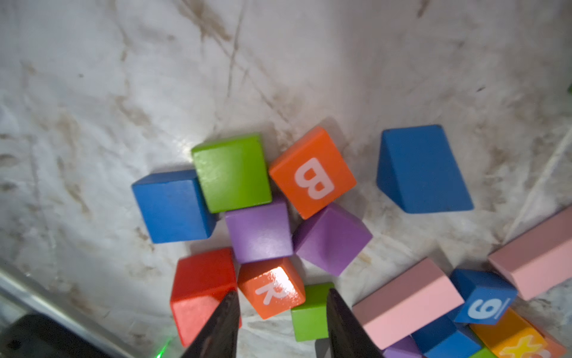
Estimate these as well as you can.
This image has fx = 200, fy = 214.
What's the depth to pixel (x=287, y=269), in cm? 10.8
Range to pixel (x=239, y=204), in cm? 9.1
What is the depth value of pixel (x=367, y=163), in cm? 10.3
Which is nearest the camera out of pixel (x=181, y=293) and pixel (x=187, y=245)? pixel (x=181, y=293)
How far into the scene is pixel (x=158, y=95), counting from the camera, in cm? 8.8
